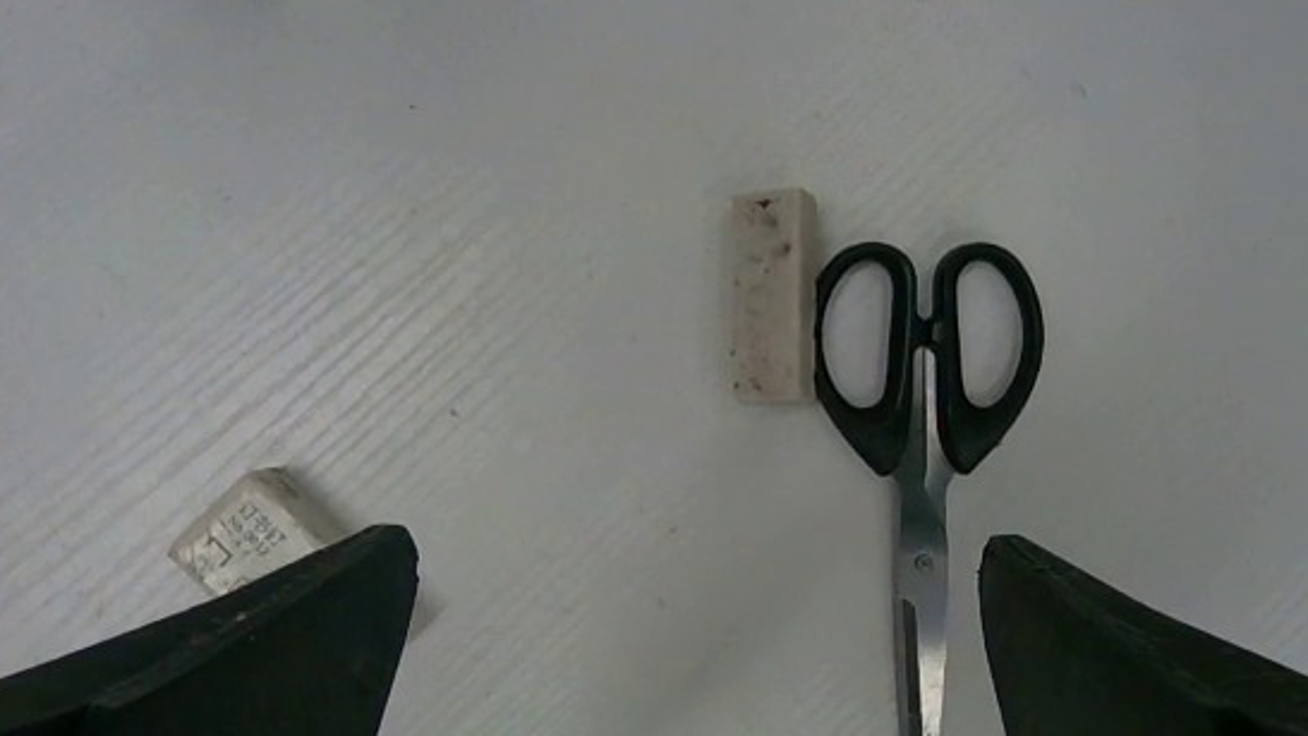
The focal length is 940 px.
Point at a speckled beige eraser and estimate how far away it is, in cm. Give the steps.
Pixel: (772, 298)
Opposite edges: (771, 192), (771, 403)
Apparent span = 403 - 192 = 211 px
True span ≈ 5.3 cm
Depth = focal length × true span / apparent span = 940 × 5.3 / 211 = 23.6 cm
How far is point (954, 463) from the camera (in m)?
0.254
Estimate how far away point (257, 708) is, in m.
0.102
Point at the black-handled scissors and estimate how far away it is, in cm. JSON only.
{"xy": [928, 454], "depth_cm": 25.4}
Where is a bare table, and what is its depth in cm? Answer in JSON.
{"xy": [1215, 70], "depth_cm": 26.1}
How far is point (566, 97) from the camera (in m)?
0.246
